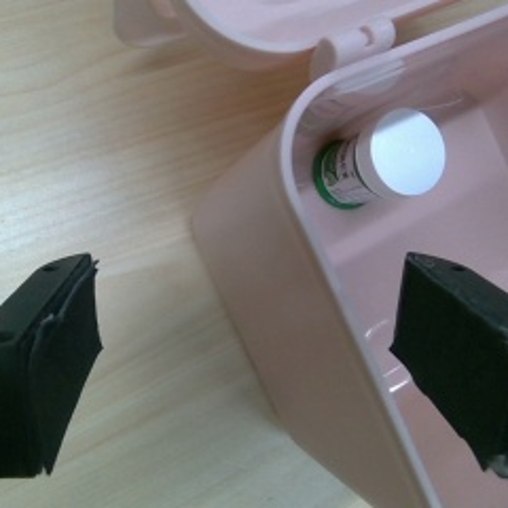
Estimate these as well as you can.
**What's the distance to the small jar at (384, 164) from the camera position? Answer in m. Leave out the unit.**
0.201

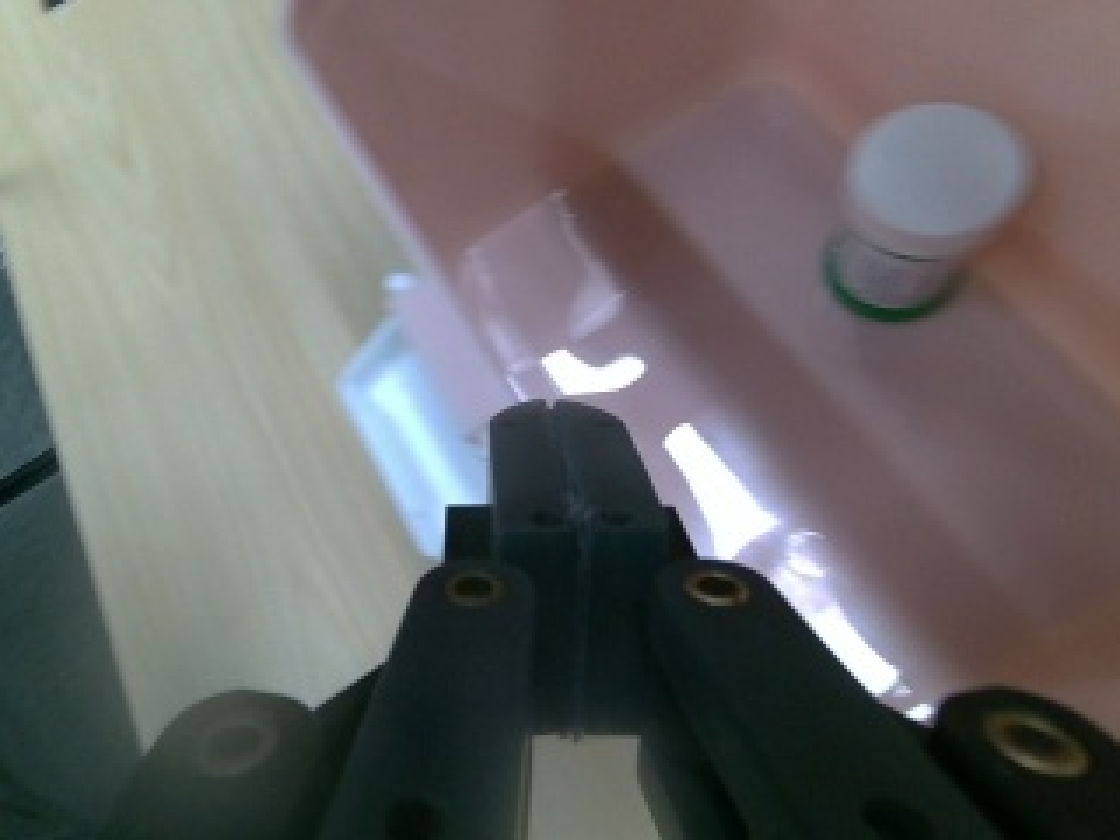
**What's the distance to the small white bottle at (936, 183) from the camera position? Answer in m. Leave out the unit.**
0.191

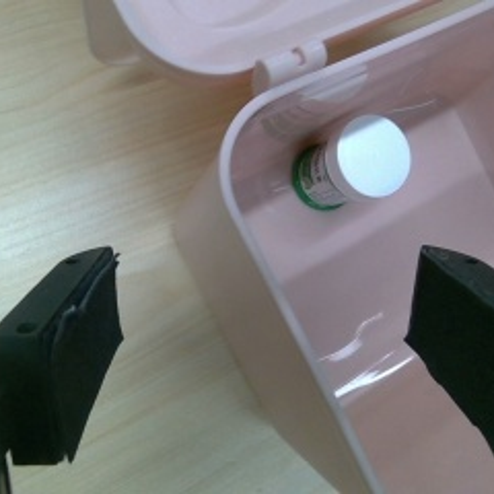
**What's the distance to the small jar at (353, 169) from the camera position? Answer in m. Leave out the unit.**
0.207

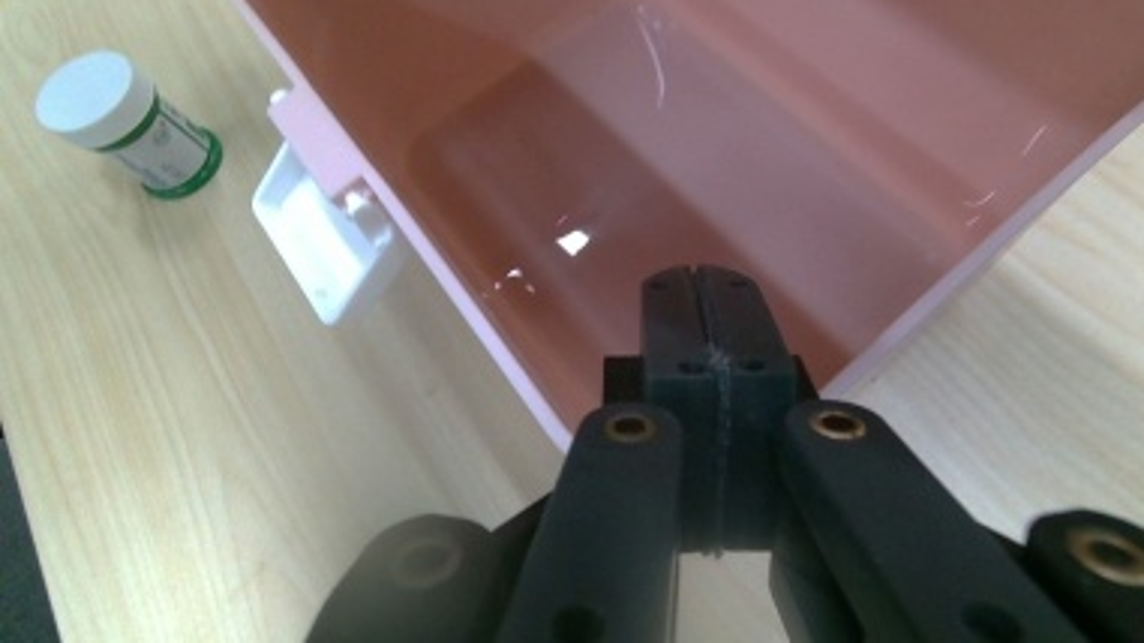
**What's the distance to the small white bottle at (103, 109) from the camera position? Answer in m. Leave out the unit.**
0.255

